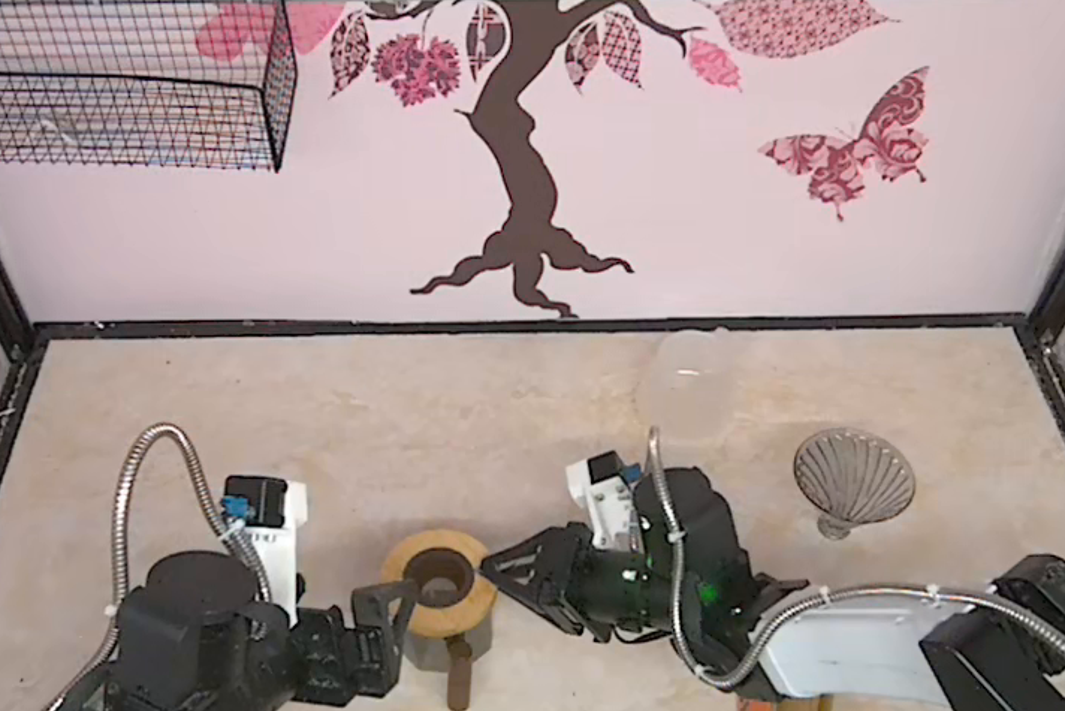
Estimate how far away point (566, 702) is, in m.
0.949
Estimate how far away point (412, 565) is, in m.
0.909
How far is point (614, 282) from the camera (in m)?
1.237
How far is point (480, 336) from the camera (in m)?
1.244
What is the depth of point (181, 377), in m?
1.194
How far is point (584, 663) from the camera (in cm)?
96.7
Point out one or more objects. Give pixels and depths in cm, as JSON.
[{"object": "translucent plastic cup", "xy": [693, 380], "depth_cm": 115.3}]
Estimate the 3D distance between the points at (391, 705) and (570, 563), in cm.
23.8
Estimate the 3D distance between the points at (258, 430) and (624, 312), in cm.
44.0
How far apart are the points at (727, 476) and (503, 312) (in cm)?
32.6
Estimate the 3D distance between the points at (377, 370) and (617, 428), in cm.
27.1
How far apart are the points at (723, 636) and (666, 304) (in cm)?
58.3
